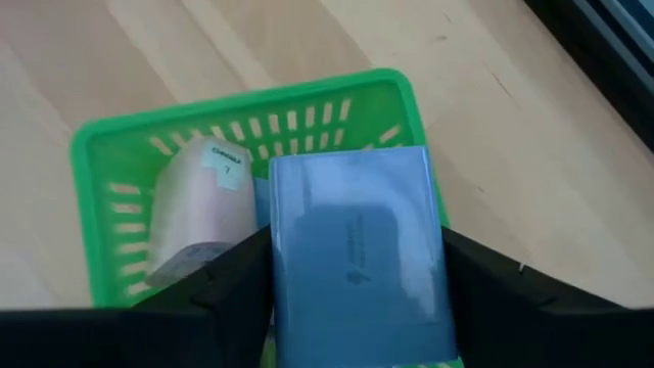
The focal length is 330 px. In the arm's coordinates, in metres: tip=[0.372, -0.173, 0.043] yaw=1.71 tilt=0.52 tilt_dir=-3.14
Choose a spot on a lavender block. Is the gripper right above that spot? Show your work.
Lavender block: at (358, 255)
Going straight down, the gripper lands at: (357, 238)
Error right in the picture ~ -0.005 m
Error up in the picture ~ -0.004 m
Picture right, in the arm's axes = (cos(yaw), sin(yaw)) = (cos(1.71), sin(1.71)) = (-0.139, 0.990)
Picture up, in the arm's axes = (-sin(yaw), cos(yaw)) = (-0.990, -0.139)
Move = error right * picture right + error up * picture up = -0.005 * (-0.139, 0.990) + (-0.004) * (-0.990, -0.139) = (0.005, -0.004) m
Target = tip + move = (0.372, -0.173) + (0.005, -0.004) = (0.377, -0.177) m
Length of the move = sqrt(0.005**2 + (-0.004)**2) = 0.006 m
Lined up (within 0.02 m)? 0.006 < 0.02, so yes
